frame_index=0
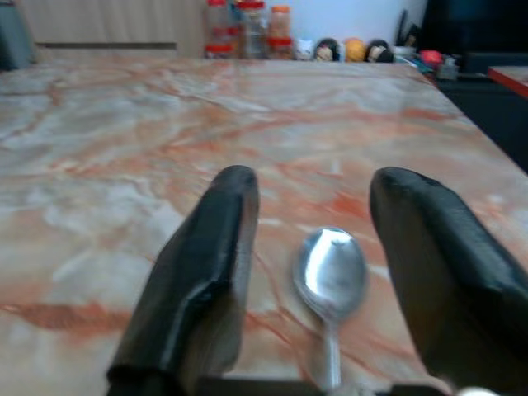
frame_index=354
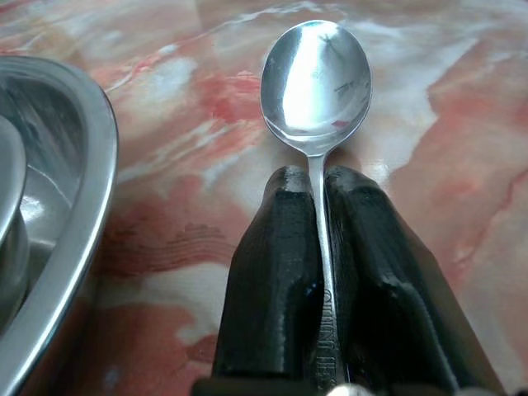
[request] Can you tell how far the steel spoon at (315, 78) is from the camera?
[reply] 0.129 metres
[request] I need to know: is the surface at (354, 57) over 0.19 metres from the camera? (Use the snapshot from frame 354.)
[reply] no
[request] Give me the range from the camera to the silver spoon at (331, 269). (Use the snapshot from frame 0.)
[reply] 0.183 metres
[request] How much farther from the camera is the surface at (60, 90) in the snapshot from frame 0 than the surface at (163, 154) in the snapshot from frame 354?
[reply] 0.437 metres
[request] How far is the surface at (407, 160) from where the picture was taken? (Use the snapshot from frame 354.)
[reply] 0.114 metres
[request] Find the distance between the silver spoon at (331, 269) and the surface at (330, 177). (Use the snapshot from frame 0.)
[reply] 0.132 metres
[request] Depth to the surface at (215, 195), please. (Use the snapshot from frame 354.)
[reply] 0.117 metres
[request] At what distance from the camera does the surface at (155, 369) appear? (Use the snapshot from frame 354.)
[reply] 0.082 metres
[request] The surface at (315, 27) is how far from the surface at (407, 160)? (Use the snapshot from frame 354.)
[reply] 0.061 metres
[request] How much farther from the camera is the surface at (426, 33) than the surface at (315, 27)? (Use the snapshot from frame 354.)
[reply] 0.046 metres
